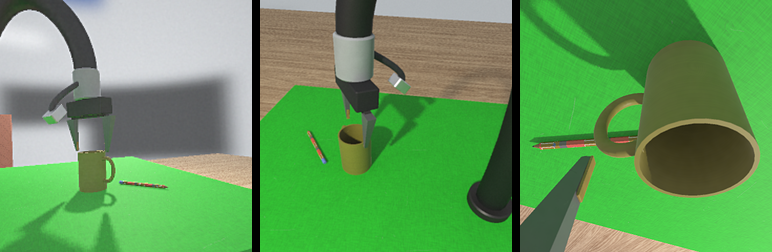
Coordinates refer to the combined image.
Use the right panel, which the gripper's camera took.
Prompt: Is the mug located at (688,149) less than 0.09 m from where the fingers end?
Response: yes

